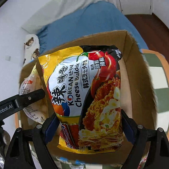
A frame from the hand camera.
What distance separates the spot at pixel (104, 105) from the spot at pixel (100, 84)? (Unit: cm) around 2cm
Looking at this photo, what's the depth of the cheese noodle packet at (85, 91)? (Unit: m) around 0.08m
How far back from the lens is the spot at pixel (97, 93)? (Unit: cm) around 8cm
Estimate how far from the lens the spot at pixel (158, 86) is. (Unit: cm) around 15cm
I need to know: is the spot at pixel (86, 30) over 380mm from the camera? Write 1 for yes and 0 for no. 1
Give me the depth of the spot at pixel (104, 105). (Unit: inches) around 3in
